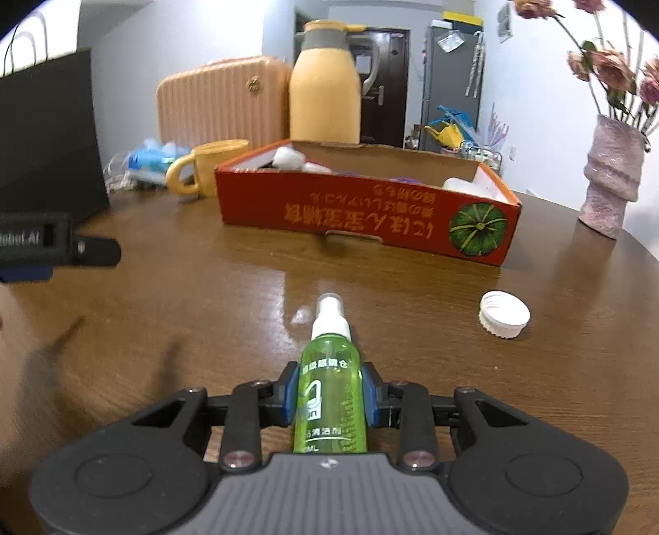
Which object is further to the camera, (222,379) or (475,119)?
(475,119)

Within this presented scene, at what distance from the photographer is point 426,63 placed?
216.3 centimetres

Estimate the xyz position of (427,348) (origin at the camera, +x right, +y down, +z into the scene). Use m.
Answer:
(0.065, 0.034, 0.196)

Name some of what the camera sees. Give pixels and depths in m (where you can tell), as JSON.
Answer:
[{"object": "vase", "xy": [612, 173]}, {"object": "mug", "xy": [209, 167]}, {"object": "cardboard box", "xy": [363, 214], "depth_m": 0.294}, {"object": "flask", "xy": [325, 87], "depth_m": 0.452}, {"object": "loose cap", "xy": [503, 314], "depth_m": 0.202}, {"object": "case", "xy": [222, 99], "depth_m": 0.485}]

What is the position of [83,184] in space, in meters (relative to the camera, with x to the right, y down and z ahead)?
(-0.438, -0.201, 0.384)

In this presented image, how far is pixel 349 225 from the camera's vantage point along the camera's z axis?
30.7 centimetres

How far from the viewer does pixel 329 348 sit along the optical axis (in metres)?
0.136

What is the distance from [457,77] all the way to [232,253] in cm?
302.6

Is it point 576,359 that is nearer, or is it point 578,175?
point 576,359

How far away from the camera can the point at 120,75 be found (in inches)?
87.59

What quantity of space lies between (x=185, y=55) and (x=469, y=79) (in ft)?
9.106

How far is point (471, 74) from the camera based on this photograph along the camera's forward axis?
6.826 feet

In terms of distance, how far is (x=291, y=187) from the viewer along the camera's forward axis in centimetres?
29.5

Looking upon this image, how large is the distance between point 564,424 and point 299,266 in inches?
9.70

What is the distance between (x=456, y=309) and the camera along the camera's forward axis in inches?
9.05

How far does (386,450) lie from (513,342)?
0.437 feet

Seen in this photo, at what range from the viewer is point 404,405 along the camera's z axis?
82 millimetres

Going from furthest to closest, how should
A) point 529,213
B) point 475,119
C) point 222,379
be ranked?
point 475,119, point 529,213, point 222,379
